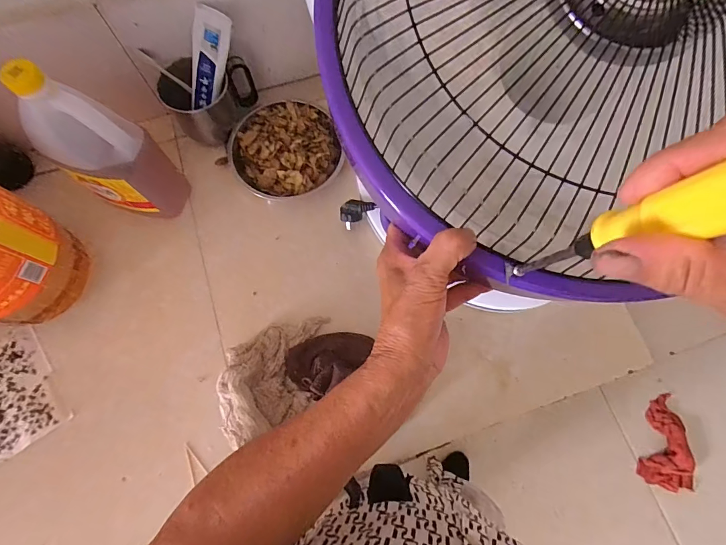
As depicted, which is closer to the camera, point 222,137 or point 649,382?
point 222,137

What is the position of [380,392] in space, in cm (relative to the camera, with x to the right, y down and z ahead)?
(1.2, 8.0, 25.8)

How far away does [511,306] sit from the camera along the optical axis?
0.571 metres

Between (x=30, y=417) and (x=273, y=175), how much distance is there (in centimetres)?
47.9

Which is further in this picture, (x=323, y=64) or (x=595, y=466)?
(x=595, y=466)

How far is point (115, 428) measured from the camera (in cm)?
55.9

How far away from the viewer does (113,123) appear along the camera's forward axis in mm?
480

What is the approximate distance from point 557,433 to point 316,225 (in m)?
1.056

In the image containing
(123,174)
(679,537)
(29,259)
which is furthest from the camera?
(679,537)

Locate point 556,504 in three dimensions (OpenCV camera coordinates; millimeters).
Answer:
(576, 690, 1155)

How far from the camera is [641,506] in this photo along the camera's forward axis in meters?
1.147

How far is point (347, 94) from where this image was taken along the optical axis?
0.930ft

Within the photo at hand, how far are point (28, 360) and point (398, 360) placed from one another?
0.584m

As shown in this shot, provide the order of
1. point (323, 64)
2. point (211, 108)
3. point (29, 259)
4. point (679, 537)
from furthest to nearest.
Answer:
point (679, 537)
point (211, 108)
point (29, 259)
point (323, 64)

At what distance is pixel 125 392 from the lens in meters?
0.563

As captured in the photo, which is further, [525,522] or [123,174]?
[525,522]

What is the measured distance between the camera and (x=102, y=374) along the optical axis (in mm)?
557

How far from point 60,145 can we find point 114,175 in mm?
63

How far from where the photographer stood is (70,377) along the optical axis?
55.0cm

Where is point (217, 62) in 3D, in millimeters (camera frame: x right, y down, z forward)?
(-213, -308, 568)

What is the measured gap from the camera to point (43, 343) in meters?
0.561

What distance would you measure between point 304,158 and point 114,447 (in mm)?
511

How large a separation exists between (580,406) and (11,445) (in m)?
1.355
